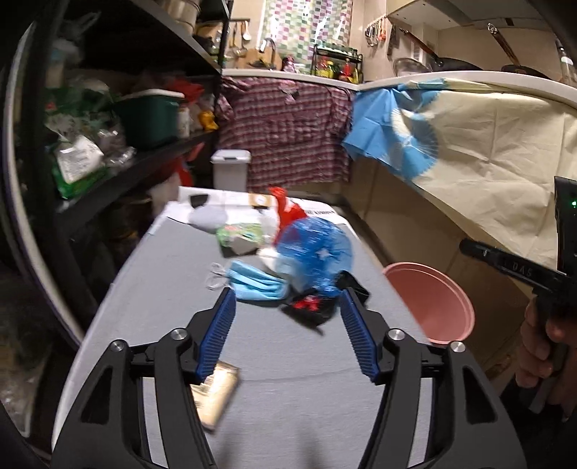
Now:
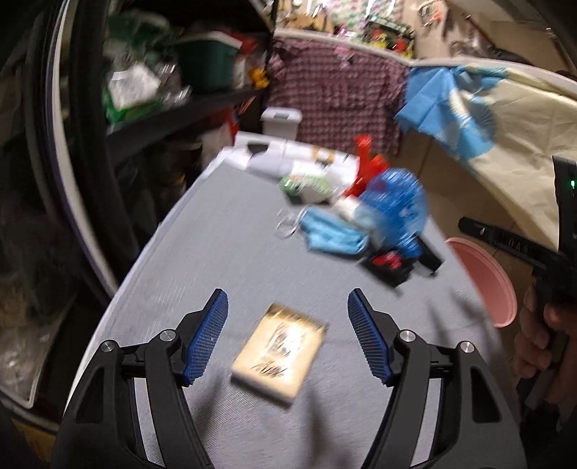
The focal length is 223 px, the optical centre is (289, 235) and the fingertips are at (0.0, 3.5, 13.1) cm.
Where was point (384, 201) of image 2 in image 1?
[299, 249]
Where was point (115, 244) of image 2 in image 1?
[77, 302]
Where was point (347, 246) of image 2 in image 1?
[269, 294]
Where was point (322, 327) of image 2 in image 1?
[234, 371]
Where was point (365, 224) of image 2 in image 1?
[285, 272]
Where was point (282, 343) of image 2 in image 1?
[207, 384]
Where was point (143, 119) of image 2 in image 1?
[91, 189]
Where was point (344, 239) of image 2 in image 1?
[266, 287]
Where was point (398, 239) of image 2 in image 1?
[315, 283]
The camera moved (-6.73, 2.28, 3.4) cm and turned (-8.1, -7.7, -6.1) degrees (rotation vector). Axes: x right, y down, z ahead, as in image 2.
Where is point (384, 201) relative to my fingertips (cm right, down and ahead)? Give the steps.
In image 1: (299, 249)
Lens distortion: too large to triangulate
Depth by eye ≈ 25.2 cm
Right of the camera ≈ 11.7 cm
Down from the camera ≈ -4.1 cm
From the fingertips = (right, down, depth) - fingertips = (11.7, -4.1, 25.2) - (0.0, 3.5, 13.1) = (11.7, -7.6, 12.1) cm
Is that point where the fingertips would close? no
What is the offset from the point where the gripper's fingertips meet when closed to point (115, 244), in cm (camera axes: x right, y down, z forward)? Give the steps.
In image 1: (77, 302)
Lens distortion: too large to triangulate
Depth by eye ≈ 20.3 cm
Right of the camera ≈ -20.5 cm
Down from the camera ≈ 1.1 cm
From the fingertips = (right, down, depth) - fingertips = (-20.5, 1.1, 20.3) - (0.0, 3.5, 13.1) = (-20.5, -2.4, 7.2) cm
Is that point where the fingertips would close? no
